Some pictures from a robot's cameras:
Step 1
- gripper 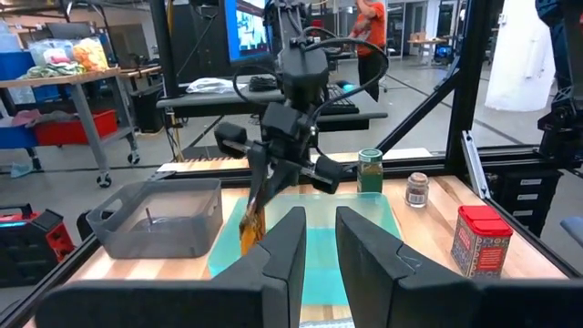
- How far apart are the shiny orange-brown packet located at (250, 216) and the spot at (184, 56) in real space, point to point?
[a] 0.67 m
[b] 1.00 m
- [b] 1.00 m
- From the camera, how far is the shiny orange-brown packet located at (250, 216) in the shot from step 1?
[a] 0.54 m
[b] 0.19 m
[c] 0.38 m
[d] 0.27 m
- [c] 0.38 m
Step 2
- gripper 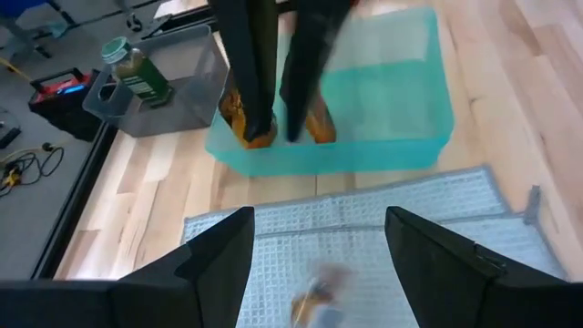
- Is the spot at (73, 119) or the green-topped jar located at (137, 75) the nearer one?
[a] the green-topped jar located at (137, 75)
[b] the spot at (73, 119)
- [a] the green-topped jar located at (137, 75)
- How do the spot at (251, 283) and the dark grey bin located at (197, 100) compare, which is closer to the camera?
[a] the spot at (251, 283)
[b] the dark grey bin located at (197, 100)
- [a] the spot at (251, 283)
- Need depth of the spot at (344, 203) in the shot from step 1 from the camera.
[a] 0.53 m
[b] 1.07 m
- [a] 0.53 m
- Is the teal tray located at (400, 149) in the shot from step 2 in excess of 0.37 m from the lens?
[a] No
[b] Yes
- [a] No
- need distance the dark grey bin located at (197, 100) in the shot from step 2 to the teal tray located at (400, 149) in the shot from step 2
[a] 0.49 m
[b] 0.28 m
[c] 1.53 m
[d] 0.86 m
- [b] 0.28 m
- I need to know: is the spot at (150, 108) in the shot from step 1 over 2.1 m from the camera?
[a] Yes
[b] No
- [a] Yes
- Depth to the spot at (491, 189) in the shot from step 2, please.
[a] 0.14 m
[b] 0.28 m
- [b] 0.28 m
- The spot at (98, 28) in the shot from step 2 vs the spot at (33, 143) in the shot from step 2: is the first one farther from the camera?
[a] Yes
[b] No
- [a] Yes
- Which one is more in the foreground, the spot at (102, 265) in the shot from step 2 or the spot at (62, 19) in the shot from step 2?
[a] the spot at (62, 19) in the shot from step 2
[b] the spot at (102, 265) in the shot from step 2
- [b] the spot at (102, 265) in the shot from step 2
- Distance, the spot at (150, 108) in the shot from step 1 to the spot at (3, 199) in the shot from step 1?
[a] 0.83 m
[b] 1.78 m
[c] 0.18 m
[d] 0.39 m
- [b] 1.78 m
